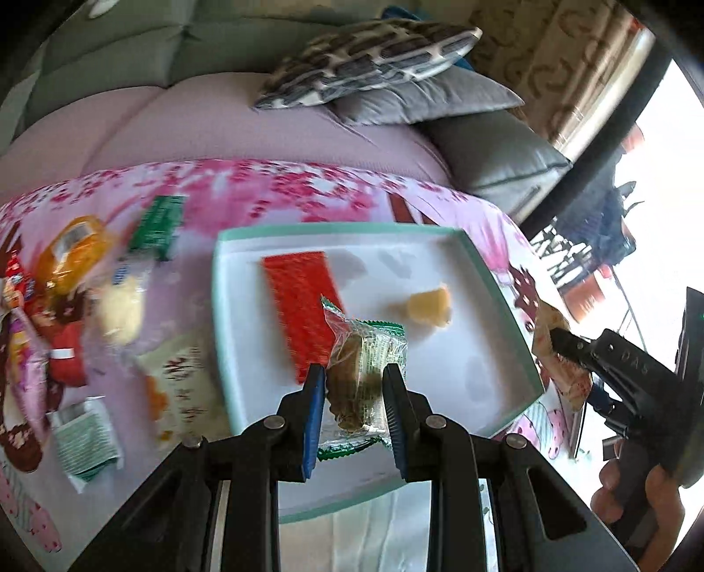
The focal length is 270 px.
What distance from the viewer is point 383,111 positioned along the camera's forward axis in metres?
0.419

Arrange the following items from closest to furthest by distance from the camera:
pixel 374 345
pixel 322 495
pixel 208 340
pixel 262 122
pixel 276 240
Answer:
pixel 374 345
pixel 322 495
pixel 208 340
pixel 276 240
pixel 262 122

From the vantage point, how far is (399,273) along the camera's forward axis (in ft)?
0.944

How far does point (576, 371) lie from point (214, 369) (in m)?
0.290

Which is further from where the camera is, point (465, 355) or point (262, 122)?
point (262, 122)

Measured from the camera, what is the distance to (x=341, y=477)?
0.172 m

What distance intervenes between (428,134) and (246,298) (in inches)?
21.93

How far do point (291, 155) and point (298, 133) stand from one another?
66 millimetres

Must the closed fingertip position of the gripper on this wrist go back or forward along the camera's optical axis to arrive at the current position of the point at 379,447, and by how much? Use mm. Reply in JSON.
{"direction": "forward", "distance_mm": 61}

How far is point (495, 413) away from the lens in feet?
0.770

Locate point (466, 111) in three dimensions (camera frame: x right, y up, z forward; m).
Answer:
(0.250, 0.413, 0.435)

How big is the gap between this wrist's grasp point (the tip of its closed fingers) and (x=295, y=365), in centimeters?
8.0

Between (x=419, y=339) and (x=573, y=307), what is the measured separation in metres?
1.238

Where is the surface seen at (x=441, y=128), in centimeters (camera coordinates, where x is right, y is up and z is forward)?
(20.3, 39.1, 49.0)

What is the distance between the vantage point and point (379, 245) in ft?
0.976

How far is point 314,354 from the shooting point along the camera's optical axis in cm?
20.2

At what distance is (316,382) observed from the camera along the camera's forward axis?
4.12 inches

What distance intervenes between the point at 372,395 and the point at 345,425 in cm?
1.8

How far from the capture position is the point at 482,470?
6.2cm

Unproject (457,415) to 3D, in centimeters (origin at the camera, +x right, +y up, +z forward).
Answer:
(10.1, -10.6, 22.4)

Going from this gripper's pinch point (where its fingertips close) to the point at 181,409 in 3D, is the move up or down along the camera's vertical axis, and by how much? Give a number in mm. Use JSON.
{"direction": "down", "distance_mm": 39}

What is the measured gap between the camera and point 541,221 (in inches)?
33.07

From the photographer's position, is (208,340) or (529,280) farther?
(529,280)

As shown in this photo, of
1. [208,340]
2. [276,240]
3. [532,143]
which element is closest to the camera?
[208,340]

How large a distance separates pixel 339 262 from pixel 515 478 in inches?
9.56

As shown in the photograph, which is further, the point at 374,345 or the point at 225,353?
the point at 225,353

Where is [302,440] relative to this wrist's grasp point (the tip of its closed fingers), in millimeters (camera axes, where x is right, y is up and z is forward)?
(-14, -6, -58)
